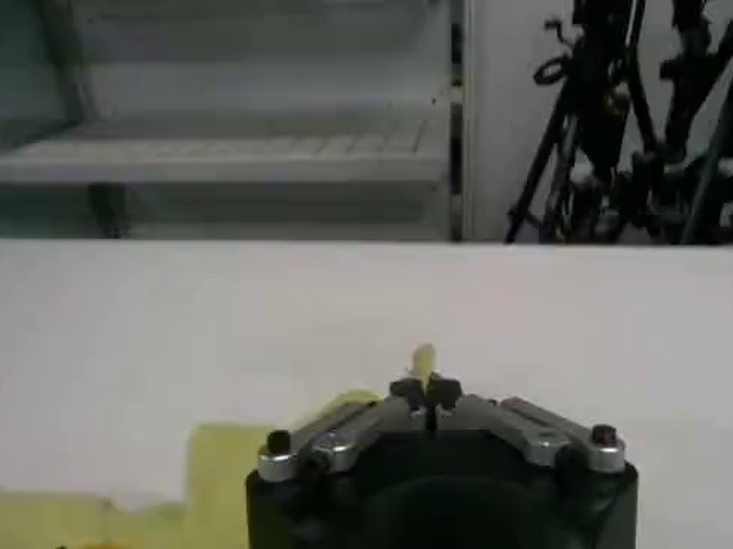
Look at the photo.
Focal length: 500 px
Nearer to camera: the spot at pixel column 499, row 85, or the spot at pixel column 706, row 364? Tell me briefly. -> The spot at pixel column 706, row 364, I think.
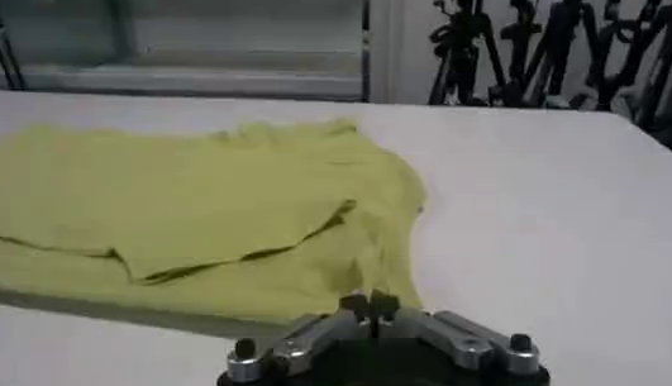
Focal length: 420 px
Nearer to camera: the spot at pixel column 460, row 224, or the spot at pixel column 252, row 79? Tell me briefly. -> The spot at pixel column 460, row 224, I think.
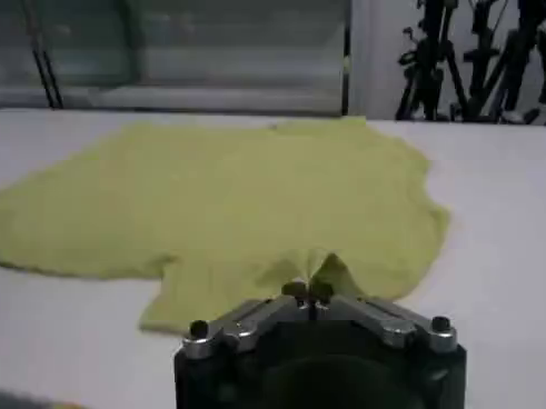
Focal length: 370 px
Nearer to camera: the spot at pixel column 156, row 233, or the spot at pixel column 225, row 28? Tell me briefly. -> The spot at pixel column 156, row 233, I think.
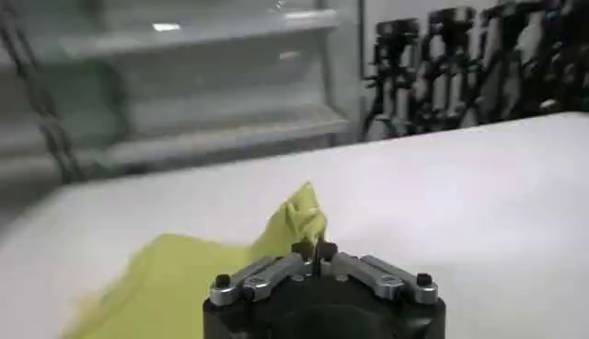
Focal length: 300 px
Nearer to camera: the spot at pixel column 90, row 177, or the spot at pixel column 385, row 94? Tell me briefly. -> The spot at pixel column 90, row 177, I think.
